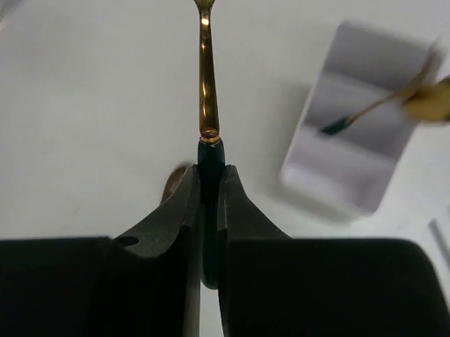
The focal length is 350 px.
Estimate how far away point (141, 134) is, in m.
0.449
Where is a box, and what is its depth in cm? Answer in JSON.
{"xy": [343, 170], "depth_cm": 34.6}
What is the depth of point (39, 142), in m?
0.463
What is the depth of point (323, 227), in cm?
38.2
